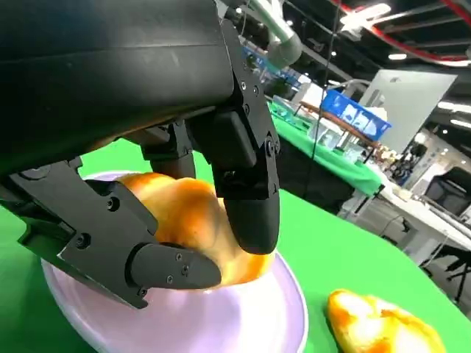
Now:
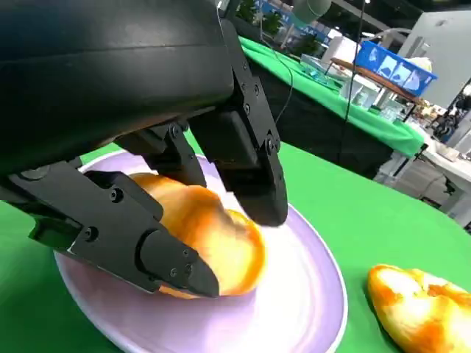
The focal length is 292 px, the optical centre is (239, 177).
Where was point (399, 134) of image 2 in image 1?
[360, 174]
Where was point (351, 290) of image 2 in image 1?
[313, 313]
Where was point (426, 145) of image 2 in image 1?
[383, 186]
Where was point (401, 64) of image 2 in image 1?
[361, 112]
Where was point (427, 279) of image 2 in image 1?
[379, 304]
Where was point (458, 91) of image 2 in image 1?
[410, 139]
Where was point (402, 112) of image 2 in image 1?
[363, 154]
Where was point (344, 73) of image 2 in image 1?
[311, 116]
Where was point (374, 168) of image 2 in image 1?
[338, 204]
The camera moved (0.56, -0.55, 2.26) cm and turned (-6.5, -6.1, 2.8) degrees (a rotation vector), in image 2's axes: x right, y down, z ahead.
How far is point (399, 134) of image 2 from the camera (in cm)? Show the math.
Match in image 1: (360, 174)
Lens distortion: small
Without the rotation = (360, 174) rotated by (6.5, 6.1, -2.8) degrees = (398, 133)
Parallax in x = 398 - 399 = -1 px, too small to triangulate
Depth by eye ≈ 83.5 cm
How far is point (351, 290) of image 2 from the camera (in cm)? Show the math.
Match in image 1: (313, 313)
Lens distortion: small
Without the rotation = (313, 313) rotated by (6.5, 6.1, -2.8) degrees = (349, 274)
Parallax in y = 274 - 290 = -16 px
Pixels from centre = 274 - 177 = 97 px
Depth = (focal length × move down - pixels from centre × move ahead) / parallax = (292 × (-0.55) - 97 × 2.26) / (-16) = (-160.6 - 219.22) / (-16) = -379.82 / (-16) = 23.7 cm
